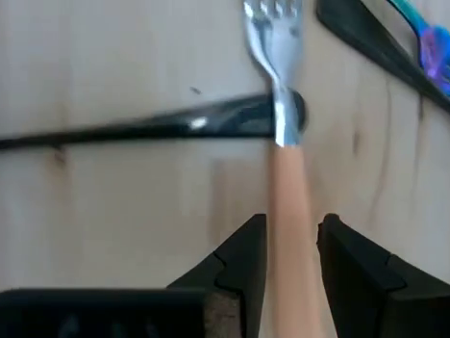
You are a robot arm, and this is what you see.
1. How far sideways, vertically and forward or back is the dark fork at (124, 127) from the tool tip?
Left by 59mm; up by 33mm; forward by 12mm.
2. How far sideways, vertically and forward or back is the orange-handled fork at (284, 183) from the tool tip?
Left by 2mm; up by 7mm; forward by 25mm.
